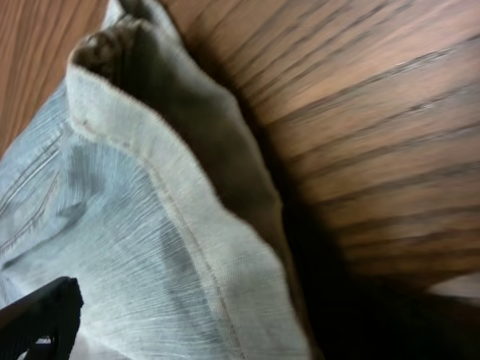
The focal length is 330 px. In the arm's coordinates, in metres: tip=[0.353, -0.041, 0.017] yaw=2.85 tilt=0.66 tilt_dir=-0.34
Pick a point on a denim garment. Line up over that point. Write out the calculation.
Denim garment: at (133, 206)
Spot straight below the gripper: (222, 295)
Error right in the image ≈ -0.052 m
Error up in the image ≈ 0.006 m
Image right, in the arm's axes = (cos(yaw), sin(yaw)) = (cos(2.85), sin(2.85)) = (-0.958, 0.287)
Image up, in the arm's axes = (-sin(yaw), cos(yaw)) = (-0.287, -0.958)
Move = error right * image right + error up * image up = -0.052 * (-0.958, 0.287) + 0.006 * (-0.287, -0.958) = (0.048, -0.021) m
New position = tip + move = (0.353, -0.041) + (0.048, -0.021) = (0.401, -0.062) m
Length of the move = sqrt(0.048^2 + (-0.021)^2) = 0.052 m
Lined up already (within 0.02 m)? 0.052 >= 0.02, so no
